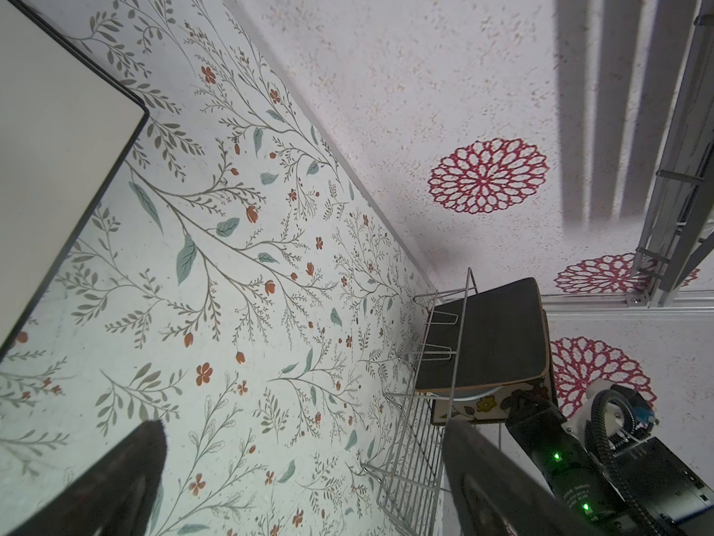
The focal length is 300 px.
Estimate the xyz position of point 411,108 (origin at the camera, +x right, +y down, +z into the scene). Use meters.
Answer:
(0.072, -0.211, 0.442)

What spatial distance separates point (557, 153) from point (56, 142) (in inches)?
22.66

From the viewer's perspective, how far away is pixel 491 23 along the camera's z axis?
351 millimetres

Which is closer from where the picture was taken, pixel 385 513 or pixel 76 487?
pixel 76 487

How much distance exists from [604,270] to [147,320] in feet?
2.792

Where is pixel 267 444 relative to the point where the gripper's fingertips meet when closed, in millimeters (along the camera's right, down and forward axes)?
(-73, 114, 196)

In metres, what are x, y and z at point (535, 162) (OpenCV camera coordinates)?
(0.261, -0.149, 0.508)

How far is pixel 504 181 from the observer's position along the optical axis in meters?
0.545

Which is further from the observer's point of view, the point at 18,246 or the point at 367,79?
the point at 367,79

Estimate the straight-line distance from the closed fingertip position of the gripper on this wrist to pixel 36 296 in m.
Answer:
0.157

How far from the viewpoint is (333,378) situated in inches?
15.66

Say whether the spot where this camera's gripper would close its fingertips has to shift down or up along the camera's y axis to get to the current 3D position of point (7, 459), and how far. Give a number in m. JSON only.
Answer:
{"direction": "down", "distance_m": 0.047}

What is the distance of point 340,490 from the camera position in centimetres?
39.0

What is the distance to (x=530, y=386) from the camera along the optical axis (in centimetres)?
52.8

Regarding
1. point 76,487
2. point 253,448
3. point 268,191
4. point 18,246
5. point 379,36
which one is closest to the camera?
point 76,487

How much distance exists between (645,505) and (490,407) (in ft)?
0.694

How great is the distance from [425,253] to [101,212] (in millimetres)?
676

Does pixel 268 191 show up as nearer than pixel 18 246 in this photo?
No

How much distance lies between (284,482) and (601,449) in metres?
0.344

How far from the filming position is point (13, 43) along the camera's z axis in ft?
0.451

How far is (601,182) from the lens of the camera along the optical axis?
527 mm

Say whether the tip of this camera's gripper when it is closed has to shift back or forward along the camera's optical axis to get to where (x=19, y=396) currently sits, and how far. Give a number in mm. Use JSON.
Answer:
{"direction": "forward", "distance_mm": 43}

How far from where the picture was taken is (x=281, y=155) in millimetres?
345

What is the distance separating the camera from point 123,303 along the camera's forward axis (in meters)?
0.185

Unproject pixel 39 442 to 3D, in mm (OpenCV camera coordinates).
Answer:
(-180, 94, 142)

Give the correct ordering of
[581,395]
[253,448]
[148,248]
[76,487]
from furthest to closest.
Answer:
[581,395], [253,448], [148,248], [76,487]

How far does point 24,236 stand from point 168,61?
0.595ft
